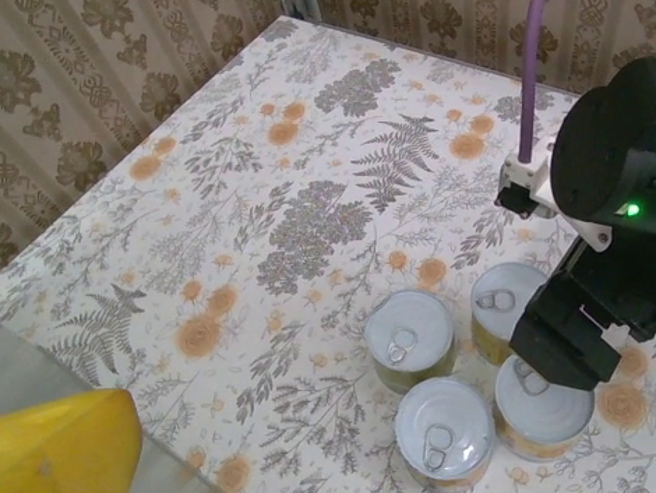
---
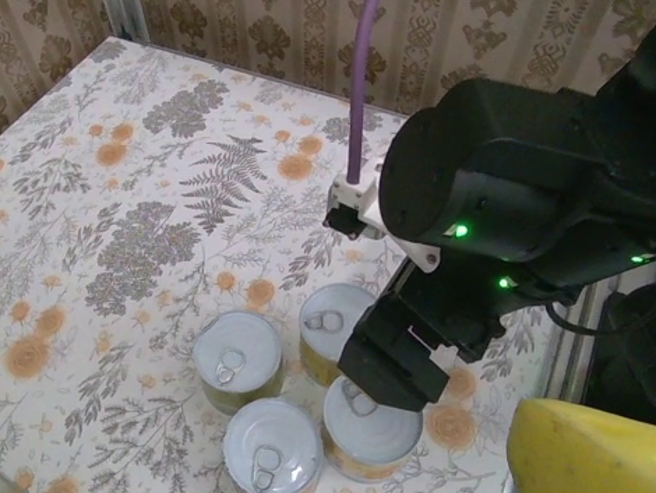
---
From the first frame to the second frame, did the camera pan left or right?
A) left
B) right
B) right
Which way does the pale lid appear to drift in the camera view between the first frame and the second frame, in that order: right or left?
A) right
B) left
B) left
